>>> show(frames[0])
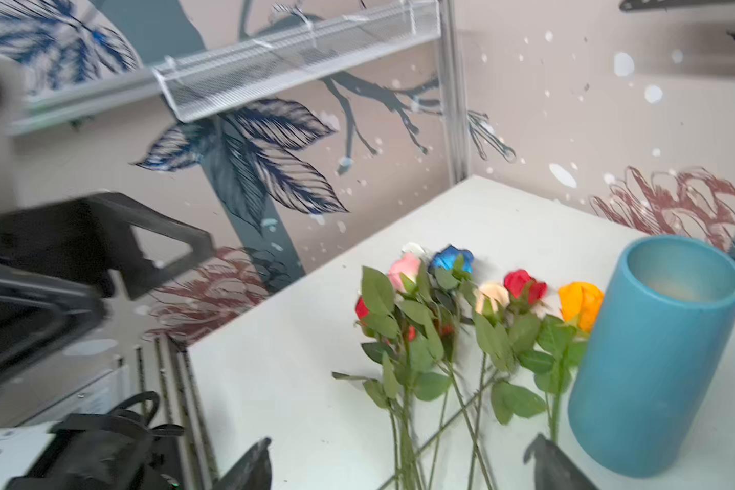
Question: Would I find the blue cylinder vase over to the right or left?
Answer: Right

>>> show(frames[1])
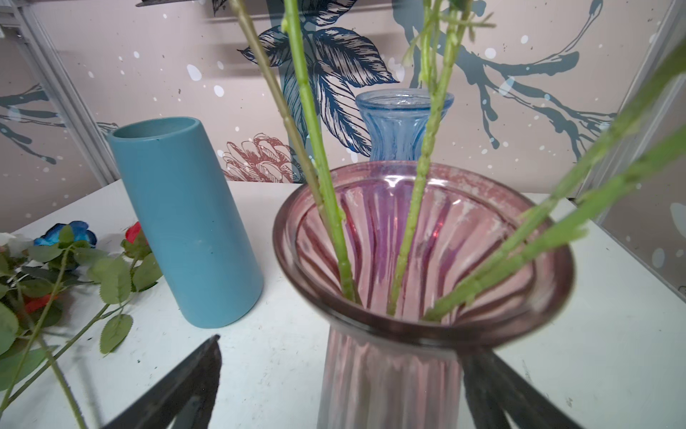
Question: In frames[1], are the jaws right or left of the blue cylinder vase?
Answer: Right

